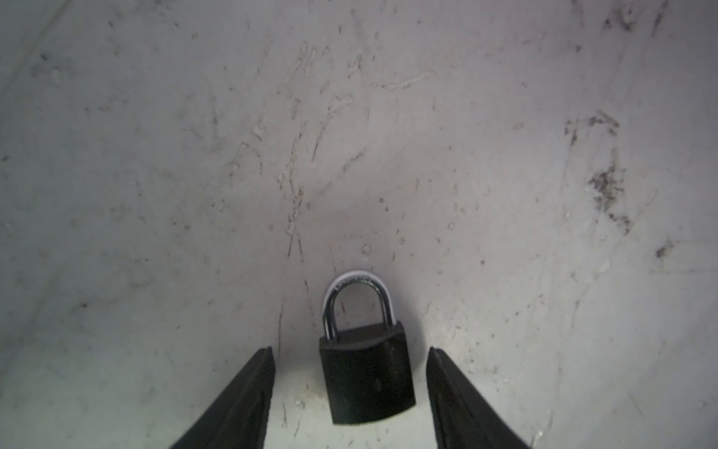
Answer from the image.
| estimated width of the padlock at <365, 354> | 3.2 cm. |
